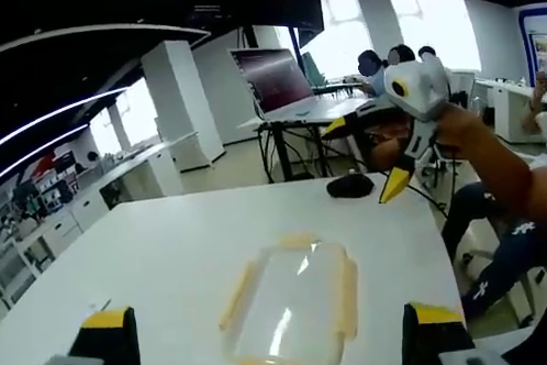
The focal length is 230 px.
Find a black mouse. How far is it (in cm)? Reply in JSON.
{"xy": [349, 185], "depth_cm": 46.8}
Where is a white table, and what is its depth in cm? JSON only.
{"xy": [154, 260], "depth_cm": 45.2}
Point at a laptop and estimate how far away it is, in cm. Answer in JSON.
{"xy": [280, 77], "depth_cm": 69.9}
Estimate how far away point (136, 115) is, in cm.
474.2
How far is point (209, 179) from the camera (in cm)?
338.1
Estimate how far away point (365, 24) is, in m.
3.098
